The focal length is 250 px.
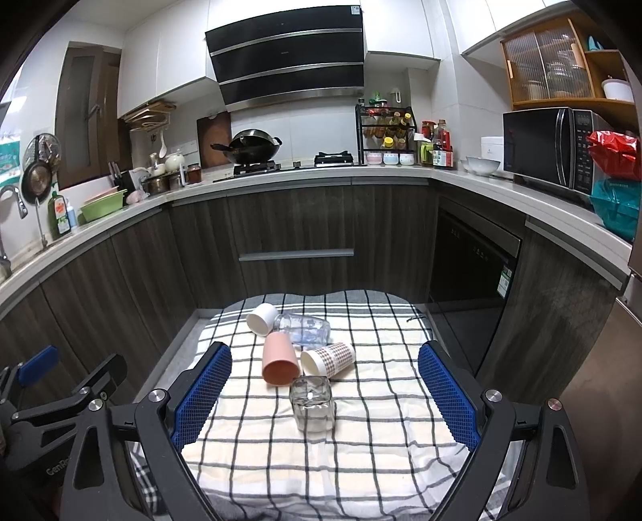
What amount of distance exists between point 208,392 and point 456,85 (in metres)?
1.408

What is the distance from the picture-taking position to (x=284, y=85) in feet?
3.809

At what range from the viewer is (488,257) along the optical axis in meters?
0.632

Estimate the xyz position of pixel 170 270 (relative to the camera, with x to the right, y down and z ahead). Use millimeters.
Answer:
(-838, -26, 1154)

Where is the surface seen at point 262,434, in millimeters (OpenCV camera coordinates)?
(-107, 270, 349)

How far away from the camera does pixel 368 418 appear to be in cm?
37.2

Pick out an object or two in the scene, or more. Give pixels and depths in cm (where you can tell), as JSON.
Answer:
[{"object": "checked paper cup", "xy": [329, 359], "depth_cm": 44.0}, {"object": "clear glass jar", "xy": [307, 330]}, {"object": "white cup", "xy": [262, 319], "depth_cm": 56.2}, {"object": "small table", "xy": [281, 299], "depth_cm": 74.0}, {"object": "pink cup", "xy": [280, 360], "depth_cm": 42.3}, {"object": "checked cloth", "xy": [381, 421], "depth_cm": 36.3}]

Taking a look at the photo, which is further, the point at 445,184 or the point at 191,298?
the point at 191,298

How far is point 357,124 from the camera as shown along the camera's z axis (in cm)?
135.8

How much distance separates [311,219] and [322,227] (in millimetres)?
65

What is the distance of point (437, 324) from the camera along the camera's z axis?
3.650ft

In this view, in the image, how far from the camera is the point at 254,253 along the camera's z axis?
3.985ft

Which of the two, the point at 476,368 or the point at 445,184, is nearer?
the point at 476,368

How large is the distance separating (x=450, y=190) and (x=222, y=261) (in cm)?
115.5

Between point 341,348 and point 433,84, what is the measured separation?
5.006 feet

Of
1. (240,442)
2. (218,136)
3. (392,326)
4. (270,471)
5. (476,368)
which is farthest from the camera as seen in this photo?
(218,136)

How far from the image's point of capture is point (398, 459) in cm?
29.2

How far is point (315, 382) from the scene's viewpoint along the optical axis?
0.350 m
